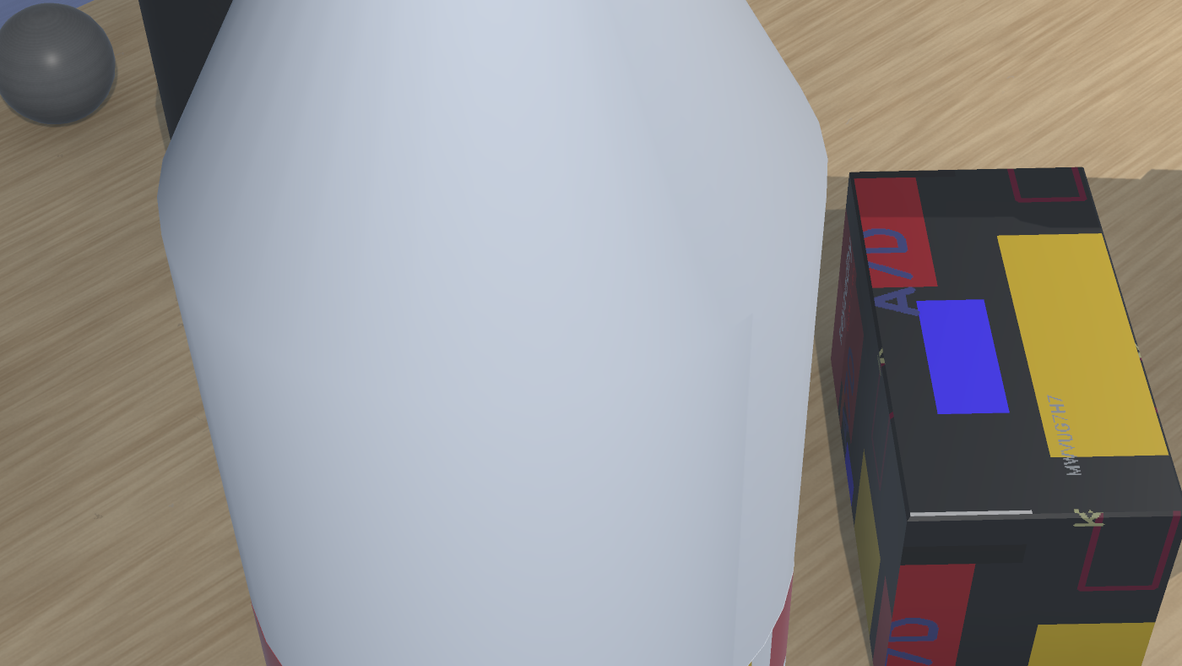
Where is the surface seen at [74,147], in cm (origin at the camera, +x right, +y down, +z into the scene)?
(-17.1, -6.1, 62.0)

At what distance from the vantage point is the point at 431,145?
20.7cm

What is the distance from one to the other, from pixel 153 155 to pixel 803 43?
0.740ft

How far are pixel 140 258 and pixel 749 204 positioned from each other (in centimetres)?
39.0

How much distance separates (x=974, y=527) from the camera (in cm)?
41.0

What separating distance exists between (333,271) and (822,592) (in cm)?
29.3

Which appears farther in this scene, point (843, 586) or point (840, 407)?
point (840, 407)

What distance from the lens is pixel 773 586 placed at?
27.8 centimetres

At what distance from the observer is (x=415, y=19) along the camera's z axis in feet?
0.667

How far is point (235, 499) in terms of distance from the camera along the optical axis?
0.260 metres

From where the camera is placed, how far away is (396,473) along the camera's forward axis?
0.227 metres

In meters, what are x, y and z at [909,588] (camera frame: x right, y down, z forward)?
(0.073, 0.058, 0.426)

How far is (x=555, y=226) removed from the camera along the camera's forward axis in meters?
0.211

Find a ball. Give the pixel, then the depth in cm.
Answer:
(55, 63), 60.0 cm

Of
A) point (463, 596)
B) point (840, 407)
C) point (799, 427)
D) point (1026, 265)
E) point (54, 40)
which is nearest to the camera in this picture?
point (463, 596)

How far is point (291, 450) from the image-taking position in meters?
0.233

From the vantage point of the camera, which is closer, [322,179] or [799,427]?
[322,179]

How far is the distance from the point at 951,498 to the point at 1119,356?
63 millimetres
